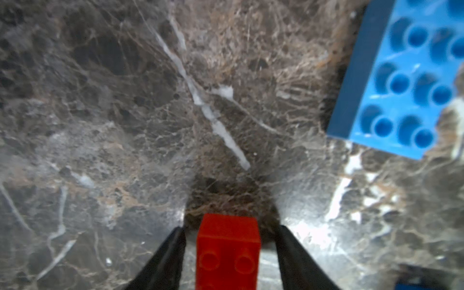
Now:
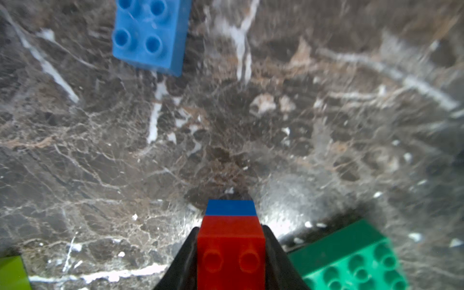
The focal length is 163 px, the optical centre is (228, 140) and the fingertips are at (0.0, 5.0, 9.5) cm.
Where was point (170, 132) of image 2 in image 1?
[355, 210]
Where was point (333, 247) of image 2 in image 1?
out of view
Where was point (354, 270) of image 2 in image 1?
out of view
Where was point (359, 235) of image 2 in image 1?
out of view
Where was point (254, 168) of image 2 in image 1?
[451, 259]
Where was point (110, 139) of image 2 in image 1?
[280, 213]
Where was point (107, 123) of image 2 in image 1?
[279, 195]
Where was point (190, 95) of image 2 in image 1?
[389, 172]
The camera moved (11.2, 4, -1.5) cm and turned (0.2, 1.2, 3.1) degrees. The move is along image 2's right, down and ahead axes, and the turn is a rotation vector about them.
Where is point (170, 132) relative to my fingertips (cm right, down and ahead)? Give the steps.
Match in image 1: (355, 210)
Lens distortion: small
Without the rotation = (355, 210) rotated by (-0.2, -1.2, -3.1) degrees = (353, 203)
Disparity in x = 353 − 170 = 183 px
Pixels from centre = 353 − 228 = 125 px
Depth = (focal length × move right − pixels from centre × move ahead) / disparity = (163 × 11.2 − 125 × (-1.5)) / 183 = (1825.6 − (-187.5)) / 183 = 2013.1 / 183 = 11.0 cm
Right of the camera = (x − centre x) × depth / focal length = (170 − 228) × 11.0 / 163 = -3.9 cm
Down from the camera = (y − centre y) × depth / focal length = (132 − 140) × 11.0 / 163 = -0.5 cm
Offset = (right, down, depth) − fingertips = (-3.9, -0.5, 11.0) − (0.0, 5.0, 9.5) = (-3.9, -5.5, 1.5) cm
Would closing now pinch that exact spot? no
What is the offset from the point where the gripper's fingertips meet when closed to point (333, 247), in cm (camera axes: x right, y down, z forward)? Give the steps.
Match in image 1: out of view, so can't triangulate
Estimated depth ≈ 10.6 cm
Right of the camera ≈ 6.9 cm
Down from the camera ≈ 6.5 cm
Offset = (right, down, depth) − fingertips = (6.9, 6.5, 10.6) − (0.0, 5.0, 9.5) = (6.9, 1.5, 1.1) cm
Would closing now pinch that exact spot? no
